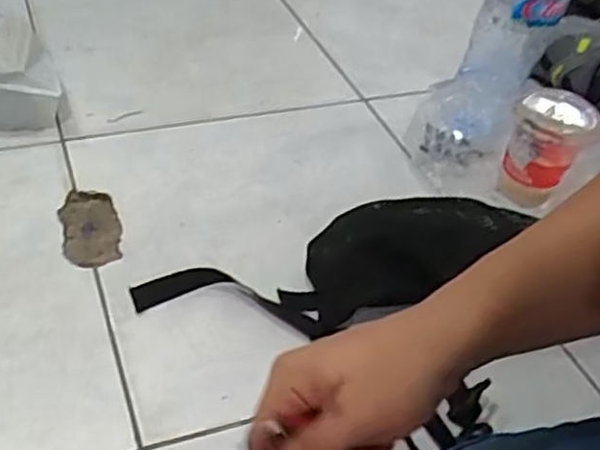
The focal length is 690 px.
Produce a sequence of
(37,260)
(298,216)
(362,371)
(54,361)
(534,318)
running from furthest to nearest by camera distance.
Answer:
(298,216) > (37,260) > (54,361) > (534,318) > (362,371)

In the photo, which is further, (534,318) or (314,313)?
(314,313)

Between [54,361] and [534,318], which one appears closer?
[534,318]

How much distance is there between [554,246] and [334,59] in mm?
649

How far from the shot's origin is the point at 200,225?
2.317ft

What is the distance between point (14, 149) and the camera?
74.6 centimetres

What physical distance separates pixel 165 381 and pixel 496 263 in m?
0.304

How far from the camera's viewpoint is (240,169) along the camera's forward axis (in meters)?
0.775

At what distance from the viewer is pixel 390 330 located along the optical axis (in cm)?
35.9

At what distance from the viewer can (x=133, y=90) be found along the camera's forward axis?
0.840 metres

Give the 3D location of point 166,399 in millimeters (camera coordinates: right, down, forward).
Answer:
(-110, 143, 559)

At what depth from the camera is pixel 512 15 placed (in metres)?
0.761

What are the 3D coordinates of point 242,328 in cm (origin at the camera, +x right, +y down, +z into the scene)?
(-5.3, 9.3, 61.9)

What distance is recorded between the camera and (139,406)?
55.1 centimetres

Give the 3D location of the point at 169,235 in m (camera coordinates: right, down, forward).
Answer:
(-0.133, 0.011, 0.688)

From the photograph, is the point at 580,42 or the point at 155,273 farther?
the point at 580,42

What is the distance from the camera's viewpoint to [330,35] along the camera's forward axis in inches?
40.25

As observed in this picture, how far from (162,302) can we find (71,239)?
4.68 inches

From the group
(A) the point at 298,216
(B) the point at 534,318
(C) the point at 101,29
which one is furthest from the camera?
(C) the point at 101,29

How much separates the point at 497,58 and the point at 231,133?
0.316 m

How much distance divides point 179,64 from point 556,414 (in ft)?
1.970

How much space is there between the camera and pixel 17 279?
0.613m

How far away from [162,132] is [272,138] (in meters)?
0.131
